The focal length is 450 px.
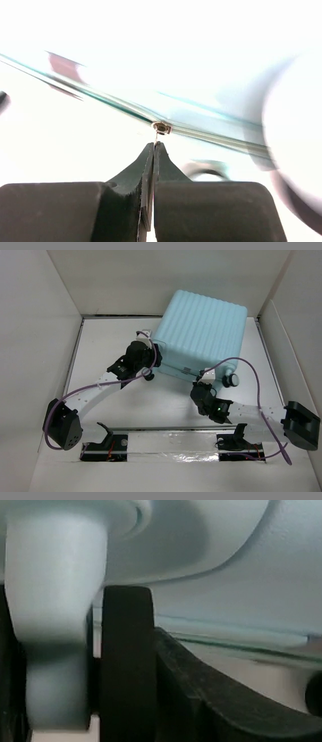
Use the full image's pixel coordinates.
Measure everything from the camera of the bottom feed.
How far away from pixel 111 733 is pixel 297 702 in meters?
0.337

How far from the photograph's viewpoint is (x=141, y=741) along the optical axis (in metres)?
0.096

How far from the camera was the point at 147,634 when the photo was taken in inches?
4.07

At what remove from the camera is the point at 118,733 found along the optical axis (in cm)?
9.4

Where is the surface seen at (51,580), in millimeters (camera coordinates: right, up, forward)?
(-25, 9, 95)

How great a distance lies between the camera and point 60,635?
0.099m

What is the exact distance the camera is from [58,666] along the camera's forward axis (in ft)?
0.339

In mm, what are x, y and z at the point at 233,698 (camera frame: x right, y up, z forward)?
(13, -14, 87)

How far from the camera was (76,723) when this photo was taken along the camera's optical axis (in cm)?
10.7

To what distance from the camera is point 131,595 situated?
10.8 cm

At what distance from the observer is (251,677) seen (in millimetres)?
387

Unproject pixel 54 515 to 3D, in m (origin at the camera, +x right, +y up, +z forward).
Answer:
(-0.024, 0.024, 0.096)

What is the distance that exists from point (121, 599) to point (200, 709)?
36 millimetres

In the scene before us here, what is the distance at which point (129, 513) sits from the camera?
106 millimetres

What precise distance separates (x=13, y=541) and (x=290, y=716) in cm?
6.7

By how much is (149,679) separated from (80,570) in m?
0.029
